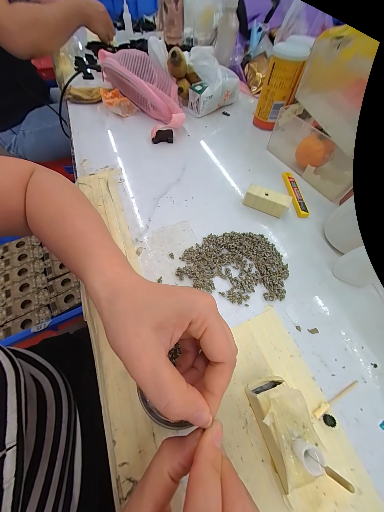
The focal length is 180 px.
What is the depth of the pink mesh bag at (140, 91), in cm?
41.8
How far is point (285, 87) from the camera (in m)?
0.344
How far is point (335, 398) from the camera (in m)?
0.175
